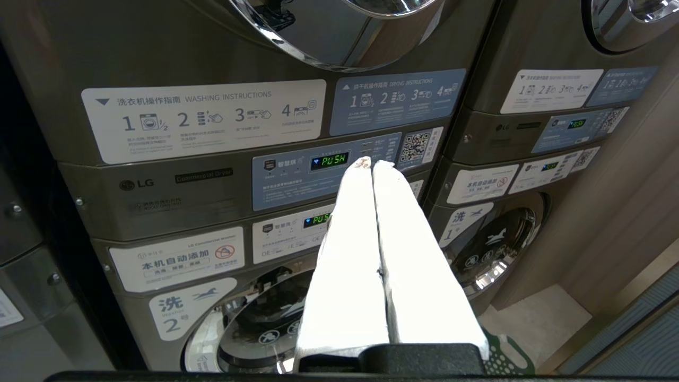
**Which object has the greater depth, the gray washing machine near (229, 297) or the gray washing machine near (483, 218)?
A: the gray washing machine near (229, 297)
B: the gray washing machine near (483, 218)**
B

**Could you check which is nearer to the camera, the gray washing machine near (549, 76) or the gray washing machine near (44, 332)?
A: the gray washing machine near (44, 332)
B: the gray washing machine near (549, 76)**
A

